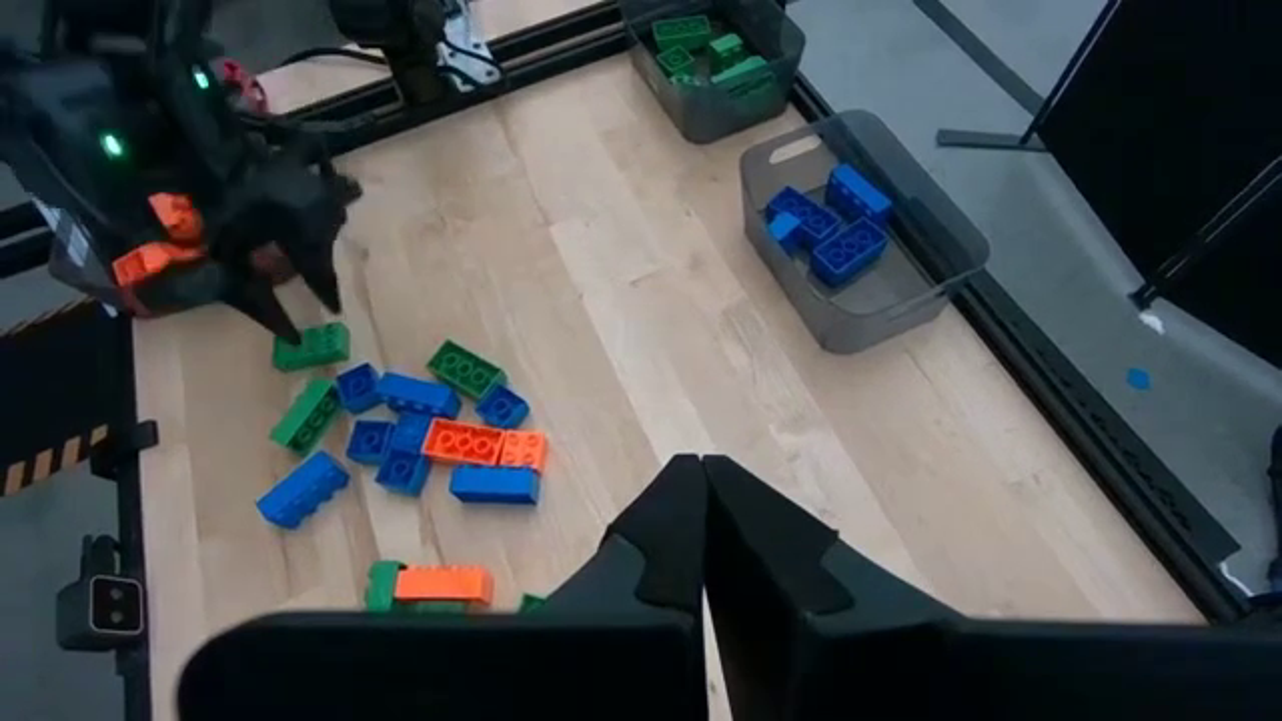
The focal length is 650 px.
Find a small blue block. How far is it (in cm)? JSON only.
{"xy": [371, 431], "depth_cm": 55.1}
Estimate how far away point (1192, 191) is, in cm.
131.2
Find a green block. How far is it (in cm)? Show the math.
Position in the image: (313, 411)
Opposite edges: (287, 445), (334, 383)
Span in pixels = √((334 − 287)² + (445 − 383)²) = 78 px
Actual span ≈ 6.3 cm
Distance from the camera = focal length × actual span / span in pixels = 650 × 6.3 / 78 = 52.5 cm
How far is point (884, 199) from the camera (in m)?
0.595
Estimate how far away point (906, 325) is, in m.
0.554
